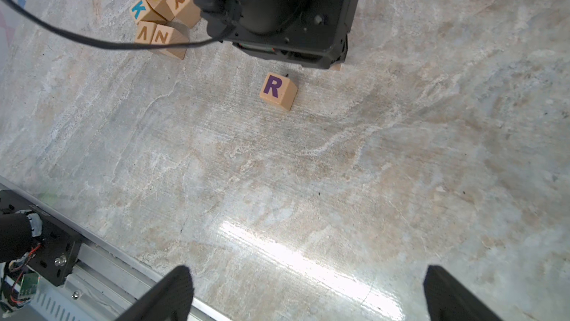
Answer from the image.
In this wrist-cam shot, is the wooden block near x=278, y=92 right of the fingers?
no
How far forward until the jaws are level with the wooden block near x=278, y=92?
About 0.199 m along the axis.
